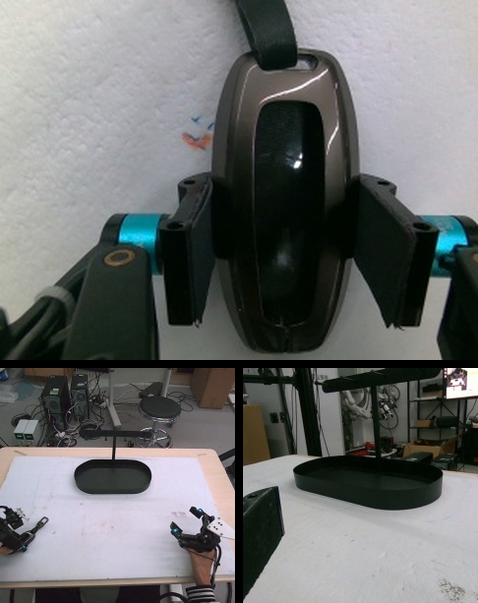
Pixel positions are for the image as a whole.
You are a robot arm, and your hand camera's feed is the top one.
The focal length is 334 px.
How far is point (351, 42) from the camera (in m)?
0.101
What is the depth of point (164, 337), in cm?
10.9
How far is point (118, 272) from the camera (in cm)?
6.2
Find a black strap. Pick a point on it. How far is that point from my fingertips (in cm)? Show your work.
Where the fingertips would meet: pixel (279, 205), depth ≈ 11.4 cm
Black strap: pixel (264, 25), depth ≈ 7.8 cm
Forward = object depth - fingertip depth = 7.8 - 11.4 = -3.6 cm
Right of the fingertips ≈ -0.7 cm
Down from the fingertips ≈ -4.4 cm
Straight-line distance = √(forward² + right² + down²) = √((-3.6)² + (-0.7)² + (-4.4)²) = 5.7 cm
